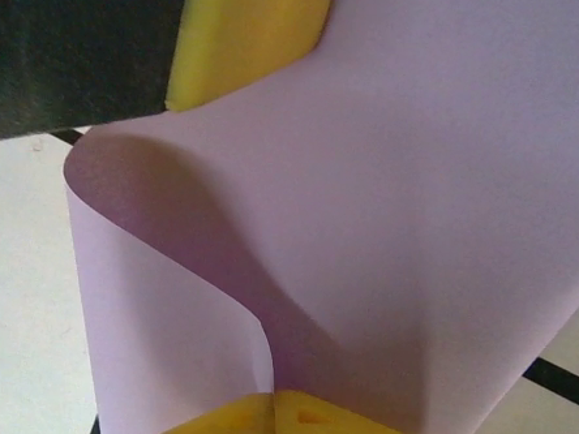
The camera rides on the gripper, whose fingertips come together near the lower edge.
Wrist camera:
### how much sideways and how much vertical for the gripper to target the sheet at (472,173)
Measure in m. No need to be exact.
right: 0.03m, then up: 0.04m

